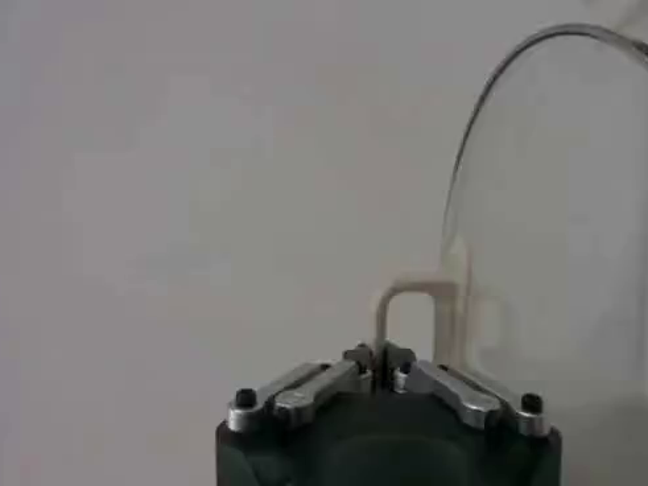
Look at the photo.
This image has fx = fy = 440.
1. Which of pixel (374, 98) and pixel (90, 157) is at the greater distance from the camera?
pixel (90, 157)
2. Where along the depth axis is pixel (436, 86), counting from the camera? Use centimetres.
55.6
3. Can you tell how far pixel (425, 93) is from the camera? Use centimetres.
56.1
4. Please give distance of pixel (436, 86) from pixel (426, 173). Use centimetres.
11.3
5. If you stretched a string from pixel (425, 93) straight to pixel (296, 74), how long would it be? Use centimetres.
17.7
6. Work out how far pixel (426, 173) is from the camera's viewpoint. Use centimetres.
58.2
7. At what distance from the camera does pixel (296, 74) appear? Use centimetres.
59.6
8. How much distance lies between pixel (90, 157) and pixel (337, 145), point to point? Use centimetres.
38.9
